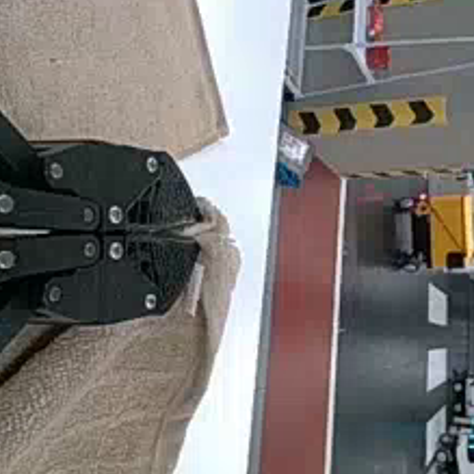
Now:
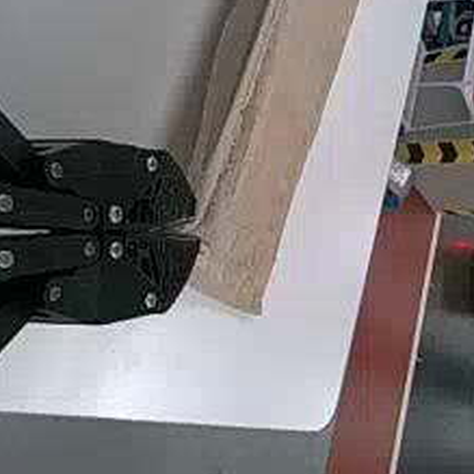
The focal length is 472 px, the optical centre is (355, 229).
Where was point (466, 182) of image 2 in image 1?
[368, 148]
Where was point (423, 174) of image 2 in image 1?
[322, 144]
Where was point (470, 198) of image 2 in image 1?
[374, 162]
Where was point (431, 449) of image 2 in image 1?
[364, 408]
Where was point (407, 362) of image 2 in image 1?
[330, 336]
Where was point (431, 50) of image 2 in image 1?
[314, 3]
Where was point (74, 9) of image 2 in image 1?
out of view
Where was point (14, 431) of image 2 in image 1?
out of view
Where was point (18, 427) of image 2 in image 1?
out of view
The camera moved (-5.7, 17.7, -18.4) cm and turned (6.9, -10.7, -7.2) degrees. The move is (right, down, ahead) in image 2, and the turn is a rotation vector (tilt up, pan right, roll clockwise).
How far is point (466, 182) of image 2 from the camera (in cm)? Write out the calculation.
In image 1: (368, 148)
Lens distortion: small
With the camera's turn undone = (368, 148) rotated by (-6.9, 10.7, 7.2) degrees = (464, 212)
Disparity in y = 212 - 182 = 30 px
Pixels from centre = 212 - 229 = -17 px
Depth = (focal length · move down - pixels from centre · move ahead) / disparity = (472 · 17.7 - (-17) · (-18.4)) / 30 = (8354.4 - 312.8) / 30 = 8041.6 / 30 = 268.1 cm
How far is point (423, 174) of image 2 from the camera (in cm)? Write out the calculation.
In image 1: (322, 144)
Lens distortion: small
With the camera's turn undone = (322, 144) rotated by (-6.9, 10.7, 7.2) degrees = (417, 203)
Disparity in y = 203 - 174 = 29 px
Pixels from centre = 203 - 229 = -26 px
Depth = (focal length · move down - pixels from centre · move ahead) / disparity = (472 · 17.7 - (-26) · (-18.4)) / 29 = (8354.4 - 478.4) / 29 = 7876 / 29 = 271.6 cm
